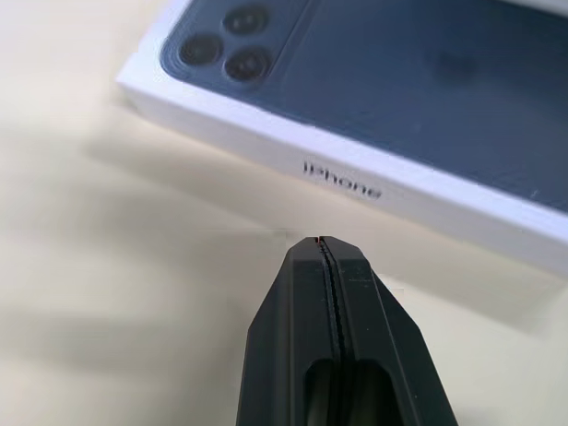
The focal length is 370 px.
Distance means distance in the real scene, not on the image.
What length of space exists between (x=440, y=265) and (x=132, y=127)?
0.118m

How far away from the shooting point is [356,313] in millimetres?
64

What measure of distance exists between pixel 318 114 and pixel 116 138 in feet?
0.247

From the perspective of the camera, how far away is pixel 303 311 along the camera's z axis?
6.5 centimetres

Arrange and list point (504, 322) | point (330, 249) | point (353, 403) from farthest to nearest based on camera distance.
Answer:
point (504, 322)
point (330, 249)
point (353, 403)

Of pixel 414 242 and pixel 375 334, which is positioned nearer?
pixel 375 334

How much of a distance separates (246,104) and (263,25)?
3.0 centimetres

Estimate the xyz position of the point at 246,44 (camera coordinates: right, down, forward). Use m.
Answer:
(-0.013, -0.056, 0.121)

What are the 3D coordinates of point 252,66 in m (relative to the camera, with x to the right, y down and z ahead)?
(-0.011, -0.048, 0.119)

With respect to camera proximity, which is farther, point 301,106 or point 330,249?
point 301,106

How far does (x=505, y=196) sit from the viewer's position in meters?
0.103

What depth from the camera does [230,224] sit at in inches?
4.76

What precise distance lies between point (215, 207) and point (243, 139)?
25 mm

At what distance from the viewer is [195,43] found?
12.4 cm

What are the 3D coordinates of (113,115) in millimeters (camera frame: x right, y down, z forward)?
(-64, -37, 136)

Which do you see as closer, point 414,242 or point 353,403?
point 353,403

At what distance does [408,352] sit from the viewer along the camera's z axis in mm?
60

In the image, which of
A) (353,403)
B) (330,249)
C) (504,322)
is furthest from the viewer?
(504,322)

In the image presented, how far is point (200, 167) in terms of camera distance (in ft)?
0.420

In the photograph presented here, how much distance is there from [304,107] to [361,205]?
0.037m

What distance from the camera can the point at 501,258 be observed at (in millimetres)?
117

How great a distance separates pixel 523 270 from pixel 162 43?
0.143 m

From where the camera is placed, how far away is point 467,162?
0.344ft
